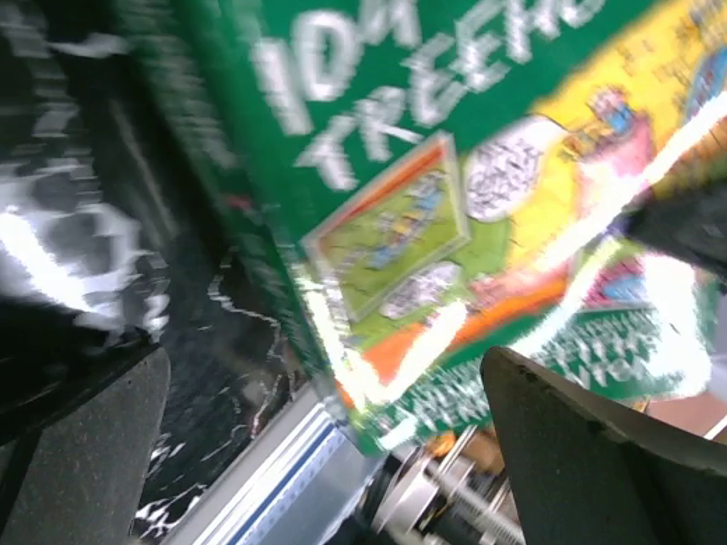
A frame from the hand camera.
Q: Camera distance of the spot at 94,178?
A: 0.099 m
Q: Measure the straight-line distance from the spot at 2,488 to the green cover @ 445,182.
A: 0.091 m
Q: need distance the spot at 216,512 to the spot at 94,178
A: 0.237 m
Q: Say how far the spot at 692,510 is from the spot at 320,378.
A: 0.093 m
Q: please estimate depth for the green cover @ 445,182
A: 0.112 m
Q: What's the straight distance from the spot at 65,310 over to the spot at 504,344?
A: 0.120 m
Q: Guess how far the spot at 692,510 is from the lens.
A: 0.066 m
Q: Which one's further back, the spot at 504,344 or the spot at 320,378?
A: The spot at 504,344
